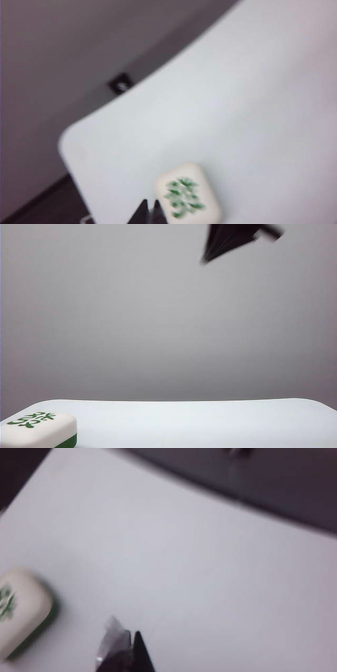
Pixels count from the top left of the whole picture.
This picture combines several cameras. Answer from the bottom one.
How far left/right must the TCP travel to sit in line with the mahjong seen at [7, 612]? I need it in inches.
Estimate: 7.5 in left.
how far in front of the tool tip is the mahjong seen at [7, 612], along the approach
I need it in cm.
20.7 cm more.
